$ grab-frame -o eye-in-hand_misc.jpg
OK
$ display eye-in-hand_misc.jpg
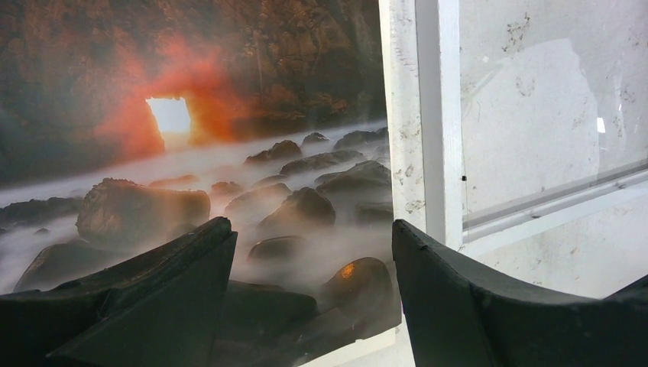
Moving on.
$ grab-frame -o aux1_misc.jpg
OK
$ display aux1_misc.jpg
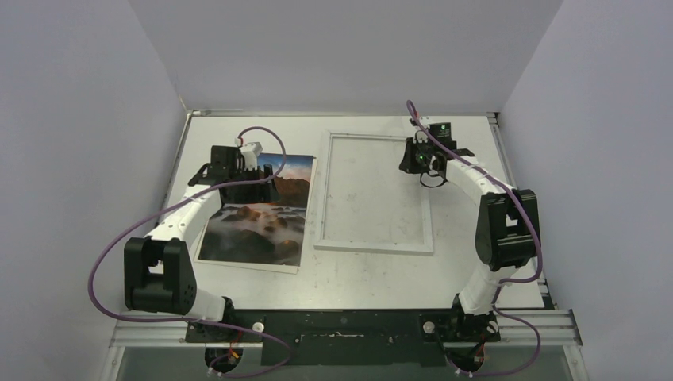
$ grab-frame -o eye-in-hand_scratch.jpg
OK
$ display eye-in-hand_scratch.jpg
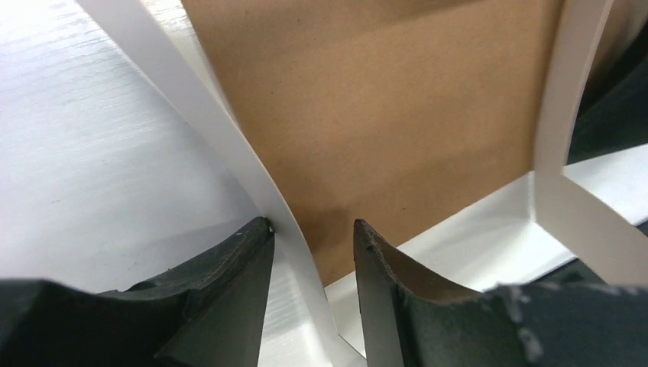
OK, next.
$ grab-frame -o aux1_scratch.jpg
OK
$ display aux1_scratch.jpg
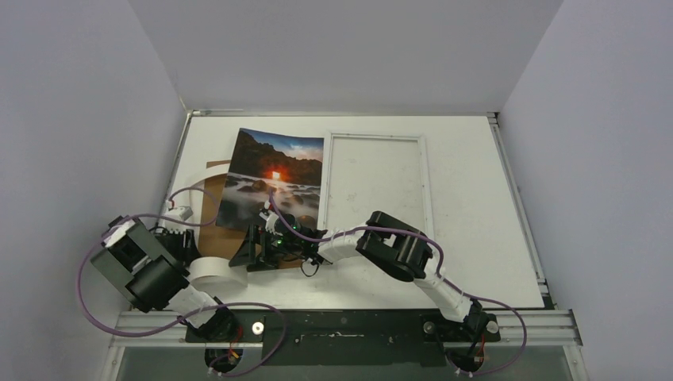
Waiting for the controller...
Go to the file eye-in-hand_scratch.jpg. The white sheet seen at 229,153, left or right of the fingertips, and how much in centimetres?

Left: 3.3 cm

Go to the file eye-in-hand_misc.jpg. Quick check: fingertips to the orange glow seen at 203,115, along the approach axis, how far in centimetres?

About 8.4 cm

